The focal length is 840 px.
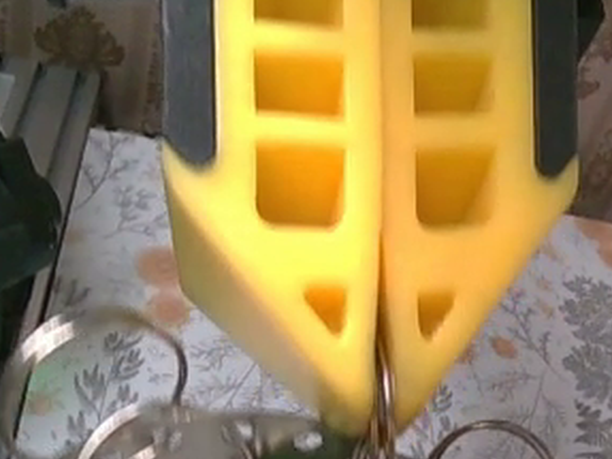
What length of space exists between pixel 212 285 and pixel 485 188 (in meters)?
0.037

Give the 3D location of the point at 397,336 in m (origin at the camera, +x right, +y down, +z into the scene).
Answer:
(0.011, 0.013, 0.099)

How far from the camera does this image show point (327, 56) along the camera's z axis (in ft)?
0.331

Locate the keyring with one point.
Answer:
(382, 417)

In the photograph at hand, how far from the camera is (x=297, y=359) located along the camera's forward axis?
10.2cm

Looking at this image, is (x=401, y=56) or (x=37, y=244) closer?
(x=401, y=56)

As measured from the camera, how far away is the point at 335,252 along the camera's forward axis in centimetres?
9.9

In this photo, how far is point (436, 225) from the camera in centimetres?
11.2

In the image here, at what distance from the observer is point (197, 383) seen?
51.8 cm

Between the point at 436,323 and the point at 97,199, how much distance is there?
545 millimetres

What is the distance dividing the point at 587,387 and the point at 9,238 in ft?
1.330

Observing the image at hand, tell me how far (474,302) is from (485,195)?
0.014 meters

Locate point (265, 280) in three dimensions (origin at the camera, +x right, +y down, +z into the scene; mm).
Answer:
(-4, 6, 98)

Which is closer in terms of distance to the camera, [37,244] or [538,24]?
[538,24]

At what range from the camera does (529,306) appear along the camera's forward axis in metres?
0.646

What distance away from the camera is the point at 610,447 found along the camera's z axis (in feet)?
1.810

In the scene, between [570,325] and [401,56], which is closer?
[401,56]

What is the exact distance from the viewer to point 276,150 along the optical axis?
101mm
